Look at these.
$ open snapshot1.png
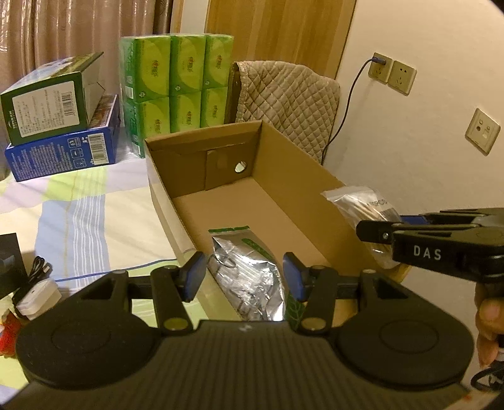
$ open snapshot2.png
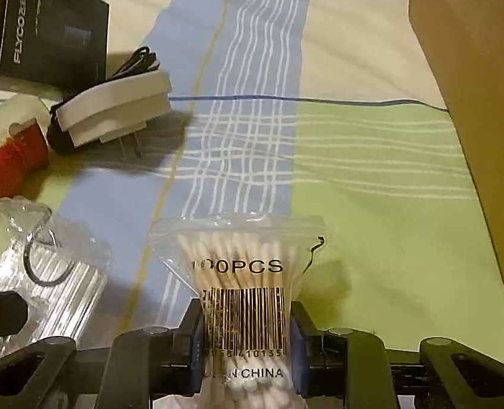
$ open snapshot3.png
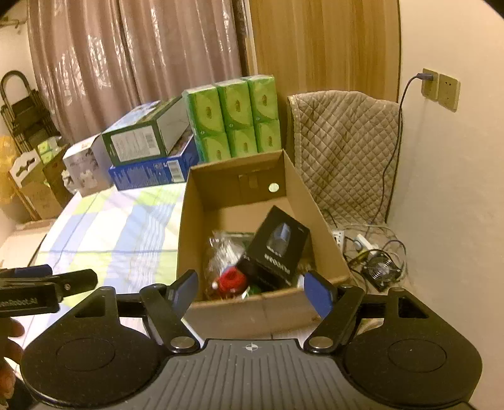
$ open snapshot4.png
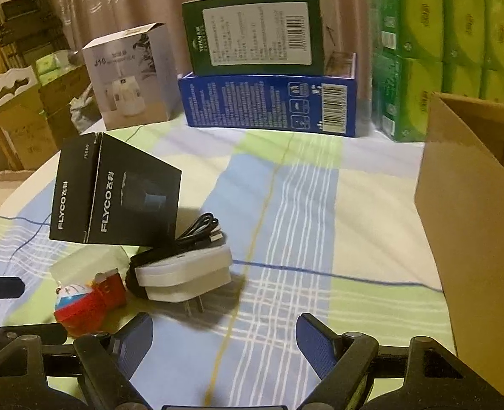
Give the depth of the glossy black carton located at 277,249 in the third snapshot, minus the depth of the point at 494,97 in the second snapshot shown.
15.8 cm
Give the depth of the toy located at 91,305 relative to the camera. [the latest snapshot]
21.4 cm
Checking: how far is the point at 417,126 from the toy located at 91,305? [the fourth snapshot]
47.5 cm
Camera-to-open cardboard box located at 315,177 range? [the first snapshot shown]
33.9 cm
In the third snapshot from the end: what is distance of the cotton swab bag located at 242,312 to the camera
13.0 cm
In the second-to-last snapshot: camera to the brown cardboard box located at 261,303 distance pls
25.9 cm
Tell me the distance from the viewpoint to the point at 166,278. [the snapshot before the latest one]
44.7 cm
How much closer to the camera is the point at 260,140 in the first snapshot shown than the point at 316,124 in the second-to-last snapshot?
27.0 cm
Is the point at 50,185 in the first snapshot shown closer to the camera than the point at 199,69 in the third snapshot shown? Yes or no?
yes
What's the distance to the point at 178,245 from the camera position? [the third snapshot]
32.9 cm
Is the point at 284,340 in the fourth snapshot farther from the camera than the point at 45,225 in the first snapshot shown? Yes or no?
no
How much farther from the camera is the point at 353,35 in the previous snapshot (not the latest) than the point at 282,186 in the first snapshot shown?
11.3 cm
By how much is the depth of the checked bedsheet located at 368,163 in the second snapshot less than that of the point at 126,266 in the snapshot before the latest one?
22.0 cm
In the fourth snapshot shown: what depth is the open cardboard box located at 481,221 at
17.2 cm
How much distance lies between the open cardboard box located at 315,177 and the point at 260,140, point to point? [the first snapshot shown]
13.9 cm
